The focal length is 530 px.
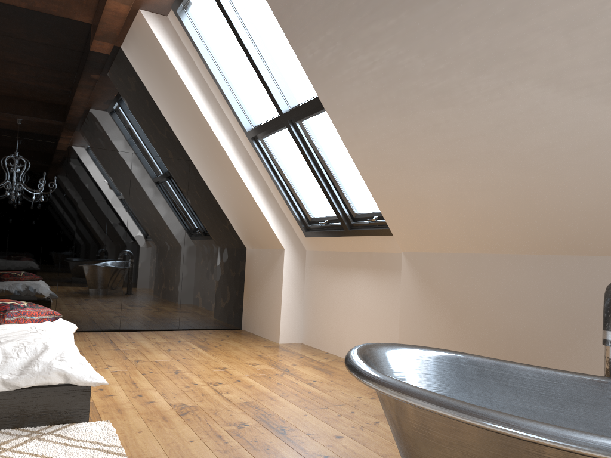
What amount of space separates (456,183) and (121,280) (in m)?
4.18

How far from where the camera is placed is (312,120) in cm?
433

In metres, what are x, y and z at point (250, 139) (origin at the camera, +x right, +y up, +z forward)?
(-0.55, 0.88, 5.23)

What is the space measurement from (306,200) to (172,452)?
126 inches

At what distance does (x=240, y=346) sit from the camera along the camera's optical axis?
17.4ft

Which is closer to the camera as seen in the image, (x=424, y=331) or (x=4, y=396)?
(x=4, y=396)

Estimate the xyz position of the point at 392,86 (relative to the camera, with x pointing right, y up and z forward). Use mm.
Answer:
(490, 803, 2984)

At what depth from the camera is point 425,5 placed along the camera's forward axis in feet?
8.20

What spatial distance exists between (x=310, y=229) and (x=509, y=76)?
3.23 metres

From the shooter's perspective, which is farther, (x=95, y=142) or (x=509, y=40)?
(x=95, y=142)

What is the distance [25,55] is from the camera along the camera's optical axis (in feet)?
18.1

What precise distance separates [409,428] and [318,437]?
1243mm

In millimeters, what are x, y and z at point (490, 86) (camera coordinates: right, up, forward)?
(866, 670, 2482)

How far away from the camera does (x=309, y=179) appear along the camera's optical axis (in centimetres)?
496

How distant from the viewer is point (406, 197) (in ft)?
11.4

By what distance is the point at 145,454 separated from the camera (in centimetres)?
237

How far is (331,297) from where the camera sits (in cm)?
524

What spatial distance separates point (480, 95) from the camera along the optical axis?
256 centimetres

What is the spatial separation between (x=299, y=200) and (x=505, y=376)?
359 centimetres

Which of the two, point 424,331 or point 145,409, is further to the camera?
point 424,331

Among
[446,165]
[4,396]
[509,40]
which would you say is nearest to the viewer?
[509,40]

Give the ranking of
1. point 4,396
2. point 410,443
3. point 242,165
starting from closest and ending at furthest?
point 410,443 < point 4,396 < point 242,165

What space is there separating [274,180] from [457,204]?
2.55 meters
